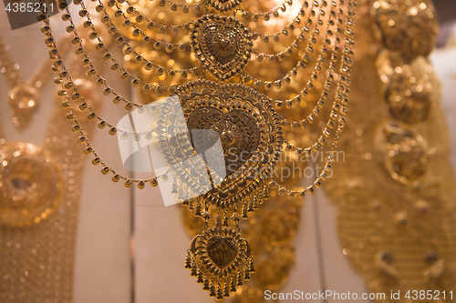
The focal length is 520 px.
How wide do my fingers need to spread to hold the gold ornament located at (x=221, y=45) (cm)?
Something like 3.7 cm.

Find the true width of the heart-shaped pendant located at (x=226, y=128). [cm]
Probably around 7.1 cm.

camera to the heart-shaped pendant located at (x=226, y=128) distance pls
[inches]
Maybe 11.3 in.

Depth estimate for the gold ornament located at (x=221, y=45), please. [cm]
29.2 cm or so.

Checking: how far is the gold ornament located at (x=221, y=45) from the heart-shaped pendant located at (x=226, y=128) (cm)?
It comes to 4.8 cm.

